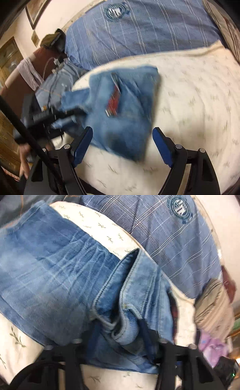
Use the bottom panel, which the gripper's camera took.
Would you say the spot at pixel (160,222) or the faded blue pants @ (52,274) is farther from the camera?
spot at pixel (160,222)

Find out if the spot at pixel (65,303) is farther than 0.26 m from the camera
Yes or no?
No

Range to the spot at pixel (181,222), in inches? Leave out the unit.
11.0

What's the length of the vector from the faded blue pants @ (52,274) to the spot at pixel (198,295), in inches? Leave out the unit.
25.8

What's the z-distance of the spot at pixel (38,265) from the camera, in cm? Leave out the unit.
10.4

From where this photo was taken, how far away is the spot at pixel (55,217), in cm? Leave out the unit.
14.3

